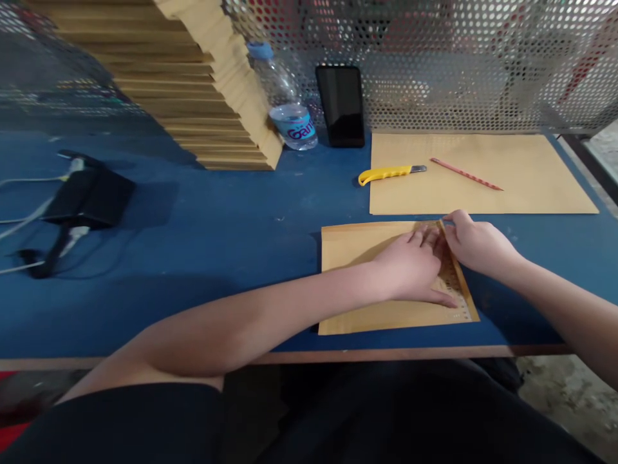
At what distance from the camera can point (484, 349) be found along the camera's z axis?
20.1 cm

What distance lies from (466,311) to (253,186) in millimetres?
480

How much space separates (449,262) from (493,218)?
0.150m

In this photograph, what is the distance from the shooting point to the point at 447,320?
22.9cm

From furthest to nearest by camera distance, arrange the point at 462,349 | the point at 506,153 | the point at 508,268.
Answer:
the point at 506,153, the point at 462,349, the point at 508,268

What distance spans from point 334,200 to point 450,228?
0.738 feet

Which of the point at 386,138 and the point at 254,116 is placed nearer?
the point at 254,116

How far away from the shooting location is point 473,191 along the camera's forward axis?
12.58 inches

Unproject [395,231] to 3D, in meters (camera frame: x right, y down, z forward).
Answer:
(0.137, -0.002, 0.315)

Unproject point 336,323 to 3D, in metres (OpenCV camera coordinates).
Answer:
(0.034, 0.158, 0.271)

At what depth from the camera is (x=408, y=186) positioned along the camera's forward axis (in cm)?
37.0

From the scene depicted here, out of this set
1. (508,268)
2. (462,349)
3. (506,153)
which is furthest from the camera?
(506,153)

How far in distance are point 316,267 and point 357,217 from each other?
13.2cm

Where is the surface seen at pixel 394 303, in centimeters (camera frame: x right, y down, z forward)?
(11.6, 13.5, 26.8)

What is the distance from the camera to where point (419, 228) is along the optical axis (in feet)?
0.999

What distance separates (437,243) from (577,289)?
0.576ft

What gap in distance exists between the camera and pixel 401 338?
0.801 feet

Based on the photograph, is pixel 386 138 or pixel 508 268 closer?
pixel 508 268

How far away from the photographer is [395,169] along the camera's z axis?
15.19 inches

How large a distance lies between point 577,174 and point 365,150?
0.477 m

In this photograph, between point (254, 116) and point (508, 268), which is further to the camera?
point (254, 116)

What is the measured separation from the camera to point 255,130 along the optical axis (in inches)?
16.98

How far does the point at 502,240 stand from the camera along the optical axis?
7.87 inches
